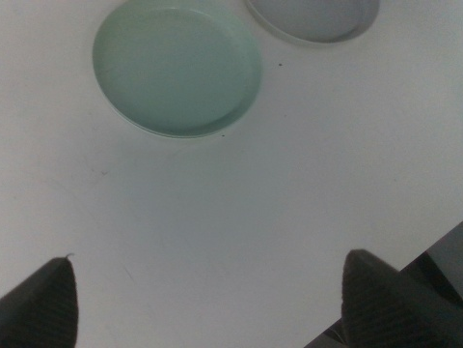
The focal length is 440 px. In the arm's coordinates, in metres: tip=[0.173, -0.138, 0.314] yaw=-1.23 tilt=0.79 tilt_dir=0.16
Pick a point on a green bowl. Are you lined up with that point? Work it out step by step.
Green bowl: at (177, 58)
Spot straight below the gripper: (150, 334)
Gap right in the image ≈ 0.030 m
Gap up in the image ≈ 0.290 m
Image right, in the arm's axes = (cos(yaw), sin(yaw)) = (cos(-1.23), sin(-1.23)) = (0.334, -0.942)
Image up, in the arm's axes = (-sin(yaw), cos(yaw)) = (0.942, 0.334)
Move = gap right × image right + gap up × image up = 0.030 × (0.334, -0.942) + 0.290 × (0.942, 0.334) = (0.283, 0.069) m
Goal = tip + move = (0.173, -0.138) + (0.283, 0.069) = (0.456, -0.069) m
Distance to move = √(0.283² + 0.069²) = 0.291 m
Lined up (within 0.02 m)? 0.291 ≥ 0.02, so no
